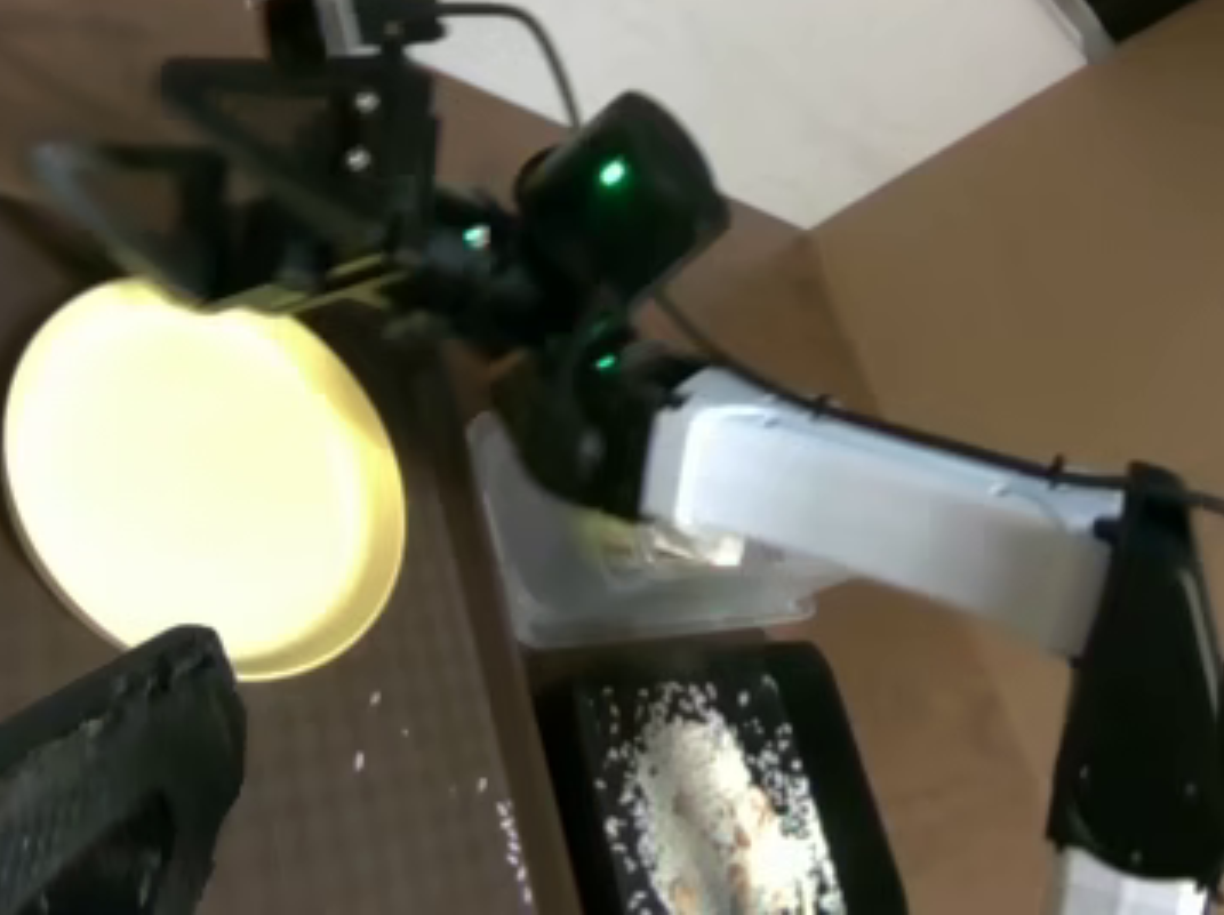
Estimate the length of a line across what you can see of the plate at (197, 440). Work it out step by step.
Physical span ≈ 17.7 cm
Edge pixels: (3, 433), (402, 533)
Span in the image = √((402 − 3)² + (533 − 433)²) = 411 px
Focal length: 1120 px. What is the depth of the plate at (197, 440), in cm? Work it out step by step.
Distance from the camera = focal length × physical span ÷ span in the image = 1120 × 17.7 ÷ 411 = 48.2 cm
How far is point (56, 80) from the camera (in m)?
0.529
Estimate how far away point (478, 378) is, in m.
0.670
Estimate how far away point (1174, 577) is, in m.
0.361
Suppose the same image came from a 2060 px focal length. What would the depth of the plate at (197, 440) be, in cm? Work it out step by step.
Distance from the camera = focal length × physical span ÷ span in the image = 2060 × 17.7 ÷ 411 = 88.7 cm
